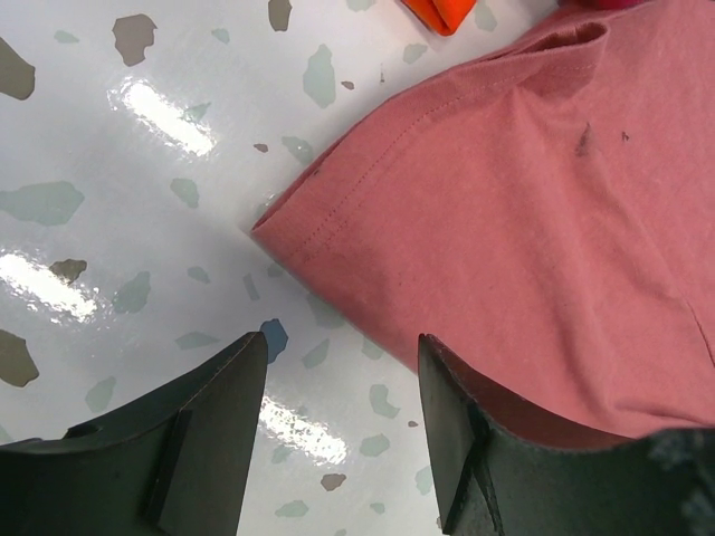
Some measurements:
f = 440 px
Point <70, 318> sits 147 millimeters from the camera.
Straight-line distance, point <304, 87> to point <565, 172>: 129 millimeters.
The picture puts point <565, 172> at a depth of 207 millimeters.
From the lens, point <29, 60> is about 133 millimeters away.
